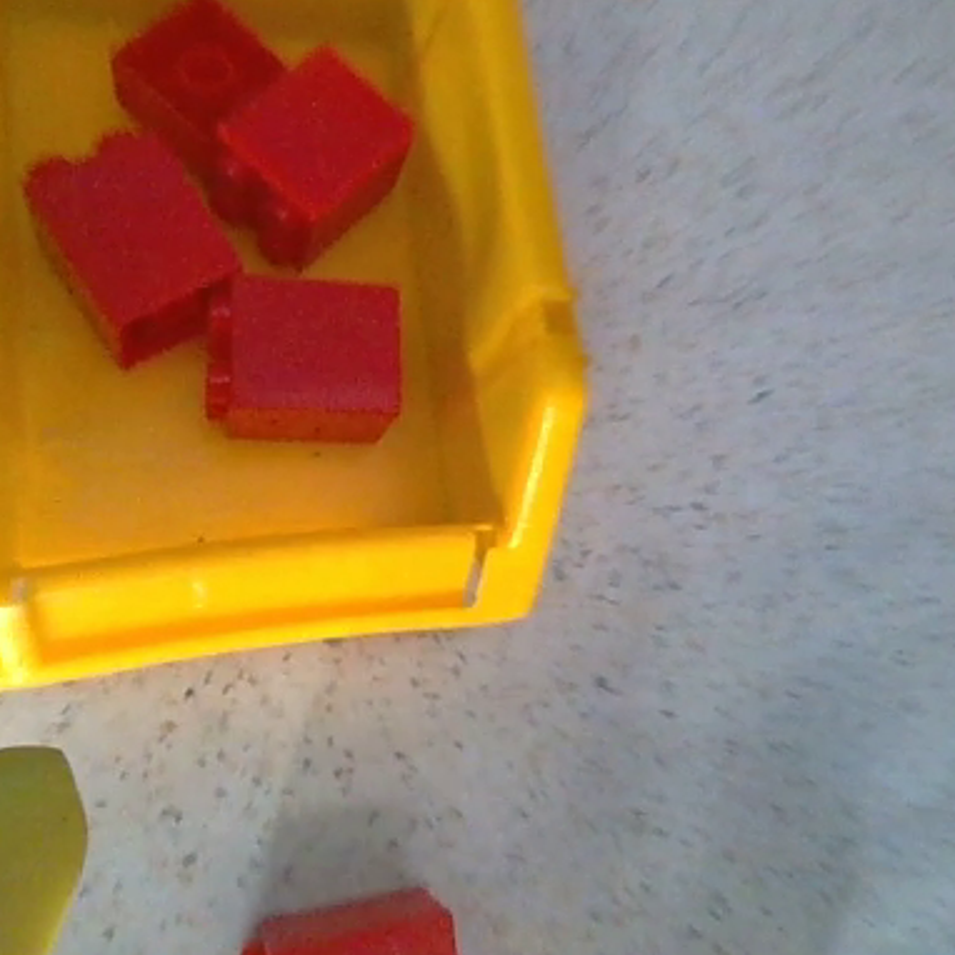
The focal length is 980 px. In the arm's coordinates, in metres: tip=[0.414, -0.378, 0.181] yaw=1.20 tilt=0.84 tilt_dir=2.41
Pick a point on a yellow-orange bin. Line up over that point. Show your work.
Yellow-orange bin: pixel (96, 533)
Where the gripper would land: (319, 767)
Offset right in the picture ≈ -0.056 m
Offset up in the picture ≈ 0.052 m
Picture right, in the arm's axes = (cos(yaw), sin(yaw)) = (cos(1.20), sin(1.20)) = (0.362, 0.932)
Picture up, in the arm's axes = (-sin(yaw), cos(yaw)) = (-0.932, 0.362)
Move = offset right * picture right + offset up * picture up = -0.056 * (0.362, 0.932) + 0.052 * (-0.932, 0.362) = (-0.069, -0.033) m
Target = tip + move = (0.414, -0.378) + (-0.069, -0.033) = (0.345, -0.411) m
Distance to move = sqrt((-0.069)^2 + (-0.033)^2) = 0.076 m
Lined up before the move (within 0.02 m)? 0.076 >= 0.02, so no
